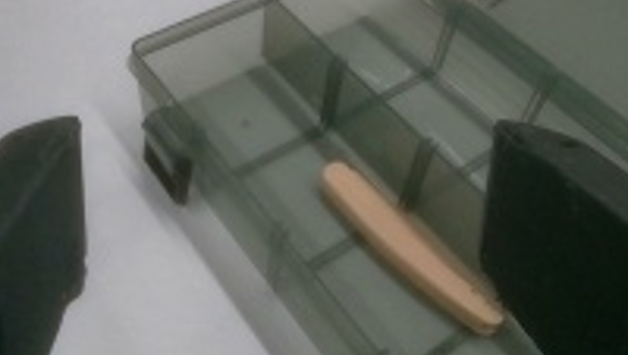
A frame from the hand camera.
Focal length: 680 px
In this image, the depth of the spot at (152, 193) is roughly 26 cm.
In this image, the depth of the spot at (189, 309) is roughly 23 cm.
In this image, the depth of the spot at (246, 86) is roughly 29 cm.
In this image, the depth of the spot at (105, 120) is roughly 28 cm.
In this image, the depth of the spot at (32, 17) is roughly 31 cm.
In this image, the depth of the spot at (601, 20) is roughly 34 cm.
